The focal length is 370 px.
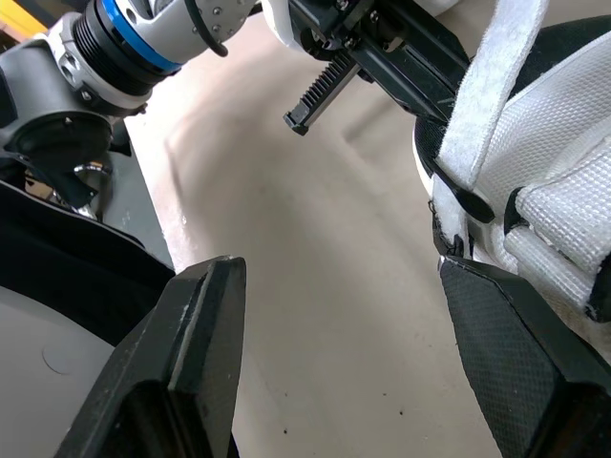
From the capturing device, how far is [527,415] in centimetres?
6.3

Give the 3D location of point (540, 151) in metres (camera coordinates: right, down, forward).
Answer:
(0.057, -0.019, 0.090)

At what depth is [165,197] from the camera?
0.310 meters

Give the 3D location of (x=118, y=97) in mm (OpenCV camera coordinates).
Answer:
(-118, -82, 229)

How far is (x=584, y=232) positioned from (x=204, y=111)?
0.309 meters

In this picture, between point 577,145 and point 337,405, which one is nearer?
point 577,145

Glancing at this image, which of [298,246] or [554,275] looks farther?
[298,246]

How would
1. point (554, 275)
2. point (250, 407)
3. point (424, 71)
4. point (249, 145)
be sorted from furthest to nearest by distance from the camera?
point (249, 145)
point (250, 407)
point (424, 71)
point (554, 275)

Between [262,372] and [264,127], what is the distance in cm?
16.7

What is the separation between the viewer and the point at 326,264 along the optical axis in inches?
7.90

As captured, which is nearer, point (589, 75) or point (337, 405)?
point (589, 75)

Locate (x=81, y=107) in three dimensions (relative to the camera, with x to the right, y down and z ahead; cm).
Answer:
(-14.0, -7.6, 22.7)

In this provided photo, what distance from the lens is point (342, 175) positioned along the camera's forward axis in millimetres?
216

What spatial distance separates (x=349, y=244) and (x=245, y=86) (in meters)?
0.176

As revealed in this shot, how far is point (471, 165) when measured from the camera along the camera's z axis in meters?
0.095

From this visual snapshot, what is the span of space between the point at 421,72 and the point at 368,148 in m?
0.078

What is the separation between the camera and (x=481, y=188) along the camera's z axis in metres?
0.101

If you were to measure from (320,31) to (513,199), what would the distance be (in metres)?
0.097

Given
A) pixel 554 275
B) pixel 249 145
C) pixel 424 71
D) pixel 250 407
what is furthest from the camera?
pixel 249 145

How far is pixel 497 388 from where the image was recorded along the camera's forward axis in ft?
0.238

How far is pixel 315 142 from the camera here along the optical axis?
0.236 m

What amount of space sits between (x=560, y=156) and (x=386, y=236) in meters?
0.108

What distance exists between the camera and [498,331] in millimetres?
71
